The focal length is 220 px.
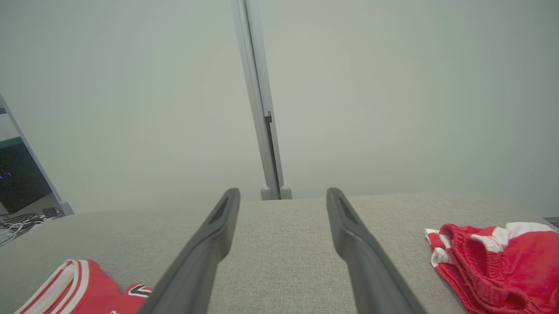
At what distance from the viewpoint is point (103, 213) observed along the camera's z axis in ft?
1.73

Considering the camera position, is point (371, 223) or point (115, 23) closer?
point (371, 223)

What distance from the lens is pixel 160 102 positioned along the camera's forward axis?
0.73m

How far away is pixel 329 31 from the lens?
56.8 cm

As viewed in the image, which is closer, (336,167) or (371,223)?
(371,223)

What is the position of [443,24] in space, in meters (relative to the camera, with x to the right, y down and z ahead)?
(0.422, -0.379, 0.519)

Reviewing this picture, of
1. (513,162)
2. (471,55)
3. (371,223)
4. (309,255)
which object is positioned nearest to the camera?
(309,255)

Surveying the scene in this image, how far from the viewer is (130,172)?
34.36 inches

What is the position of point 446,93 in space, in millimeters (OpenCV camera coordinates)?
(473, -224, 583)

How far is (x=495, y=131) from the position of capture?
0.60m

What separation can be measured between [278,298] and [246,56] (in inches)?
24.81

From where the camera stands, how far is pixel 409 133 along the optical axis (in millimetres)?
644

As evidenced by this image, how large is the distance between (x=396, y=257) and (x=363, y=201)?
15.7 cm

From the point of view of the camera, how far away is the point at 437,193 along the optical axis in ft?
1.34

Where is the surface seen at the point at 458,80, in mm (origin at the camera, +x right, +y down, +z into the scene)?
(494, -256, 565)

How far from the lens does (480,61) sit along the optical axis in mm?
538

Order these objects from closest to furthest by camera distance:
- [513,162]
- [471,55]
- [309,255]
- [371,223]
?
[309,255], [371,223], [471,55], [513,162]

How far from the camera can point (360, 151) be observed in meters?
0.69

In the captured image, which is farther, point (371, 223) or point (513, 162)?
point (513, 162)

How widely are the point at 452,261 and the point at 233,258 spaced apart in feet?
0.87

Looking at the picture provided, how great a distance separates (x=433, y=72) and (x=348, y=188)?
0.41 meters

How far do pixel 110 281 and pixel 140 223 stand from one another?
18.2 centimetres

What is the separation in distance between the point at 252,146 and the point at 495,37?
72.9 cm
